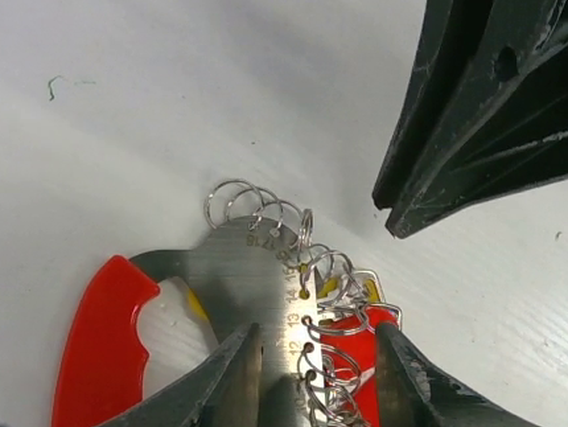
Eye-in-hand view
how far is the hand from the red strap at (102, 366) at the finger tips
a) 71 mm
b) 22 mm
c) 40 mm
a
